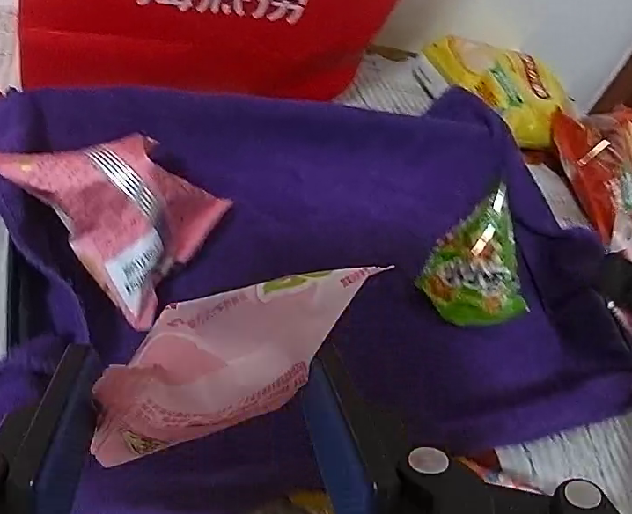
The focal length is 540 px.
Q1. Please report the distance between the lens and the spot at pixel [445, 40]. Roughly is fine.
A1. From the lens, the spot at pixel [445, 40] is about 43 centimetres away.

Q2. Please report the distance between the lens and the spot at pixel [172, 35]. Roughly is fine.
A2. From the lens, the spot at pixel [172, 35] is about 28 centimetres away.

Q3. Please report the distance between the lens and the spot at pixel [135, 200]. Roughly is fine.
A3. From the lens, the spot at pixel [135, 200] is about 20 centimetres away.

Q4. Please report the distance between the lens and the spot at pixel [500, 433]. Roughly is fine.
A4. From the lens, the spot at pixel [500, 433] is about 24 centimetres away.

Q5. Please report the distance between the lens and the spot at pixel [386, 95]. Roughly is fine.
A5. From the lens, the spot at pixel [386, 95] is about 44 centimetres away.

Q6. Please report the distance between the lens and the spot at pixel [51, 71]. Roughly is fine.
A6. From the lens, the spot at pixel [51, 71] is about 28 centimetres away.

